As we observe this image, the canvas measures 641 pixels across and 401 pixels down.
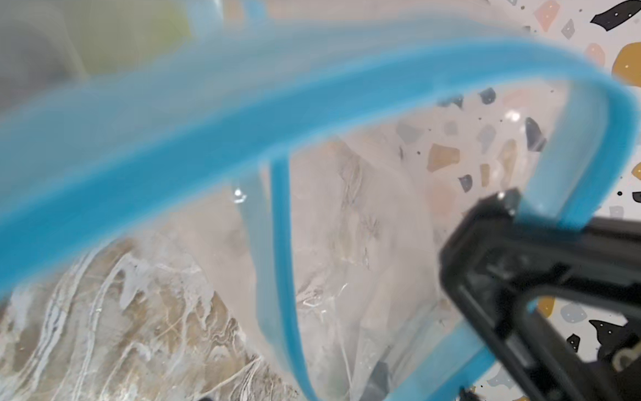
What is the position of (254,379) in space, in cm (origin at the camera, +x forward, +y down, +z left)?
(29.4, 13.2, 5.1)

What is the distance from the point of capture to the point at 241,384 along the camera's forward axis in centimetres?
28.4

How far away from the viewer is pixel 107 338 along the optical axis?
214 mm

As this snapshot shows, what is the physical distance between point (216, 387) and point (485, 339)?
0.798 feet

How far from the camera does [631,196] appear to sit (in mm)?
450

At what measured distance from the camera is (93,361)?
0.208 metres

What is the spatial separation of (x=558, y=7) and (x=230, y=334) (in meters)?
0.509

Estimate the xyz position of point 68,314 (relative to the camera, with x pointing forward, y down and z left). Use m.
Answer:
(0.200, 0.056, 0.131)

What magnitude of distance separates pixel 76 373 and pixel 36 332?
2.9 cm

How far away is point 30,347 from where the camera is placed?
0.613 feet

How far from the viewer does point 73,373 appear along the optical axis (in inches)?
7.87

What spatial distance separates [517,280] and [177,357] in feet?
0.770

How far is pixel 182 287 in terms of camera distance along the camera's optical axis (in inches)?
9.94

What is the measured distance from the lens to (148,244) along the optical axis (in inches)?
9.30

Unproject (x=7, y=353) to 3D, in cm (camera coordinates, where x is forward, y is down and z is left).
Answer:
(18.0, 6.7, 14.5)

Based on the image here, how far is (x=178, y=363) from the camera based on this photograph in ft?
0.806
